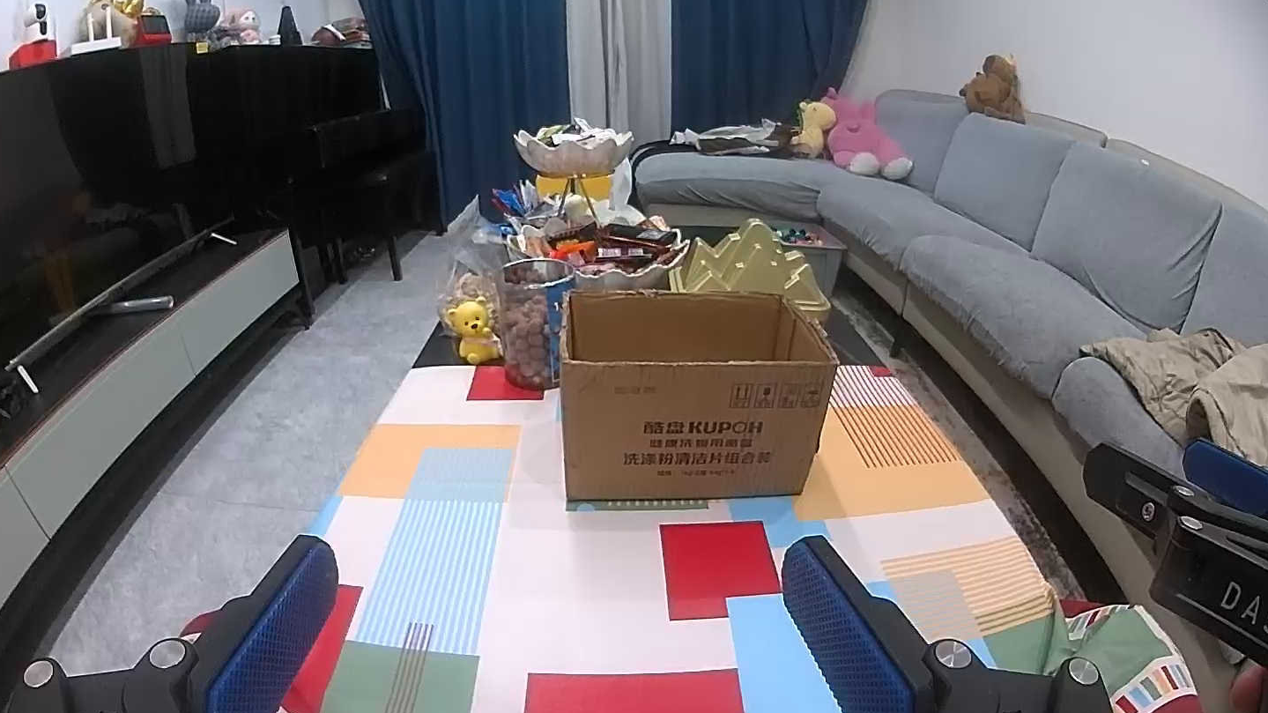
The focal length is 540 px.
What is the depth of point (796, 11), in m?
2.163
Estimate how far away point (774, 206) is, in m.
1.965
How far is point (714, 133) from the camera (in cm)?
228.0
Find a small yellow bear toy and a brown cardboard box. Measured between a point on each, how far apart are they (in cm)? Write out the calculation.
Small yellow bear toy: pixel (470, 317), depth ≈ 70.4 cm
Brown cardboard box: pixel (685, 397), depth ≈ 42.7 cm
Offset across the image ≈ 24.0 cm
Depth offset = 70.4 - 42.7 = 27.7 cm
Distance = √(offset across the image² + depth offset²) = √(24.0² + 27.7²) = 36.7 cm
